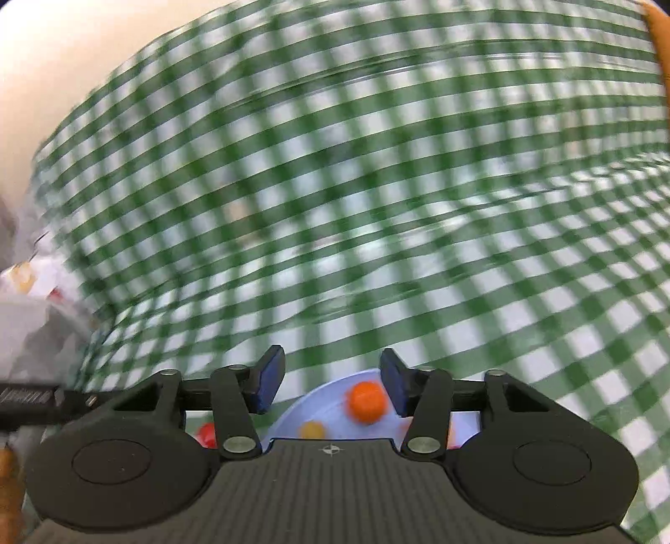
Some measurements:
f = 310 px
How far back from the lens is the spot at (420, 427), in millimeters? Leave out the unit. 62
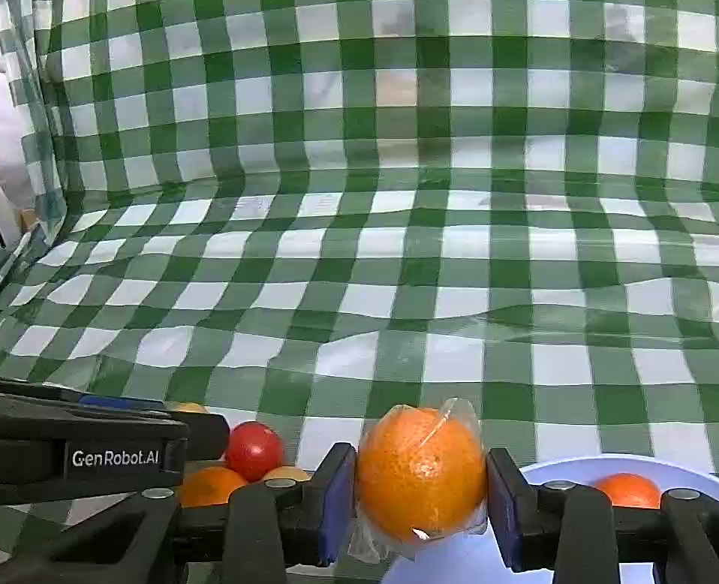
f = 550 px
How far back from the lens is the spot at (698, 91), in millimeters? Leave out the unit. 371
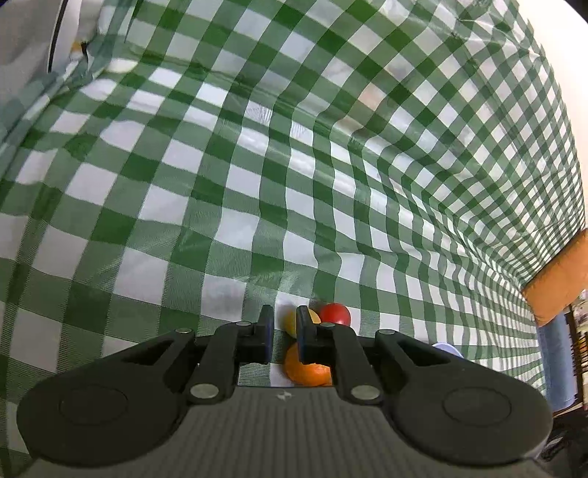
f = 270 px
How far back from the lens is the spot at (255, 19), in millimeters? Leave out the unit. 228
